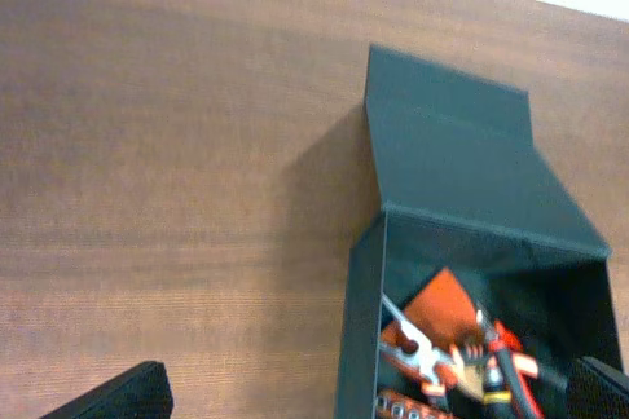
Toward which side of the picture must the flap lid at [463, 173] be pushed to come into line with the gripper? Format: JSON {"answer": "left"}
To come in line with the gripper, should the box at [480, 215] be moved right or left in this photo? Format: JSON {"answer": "left"}
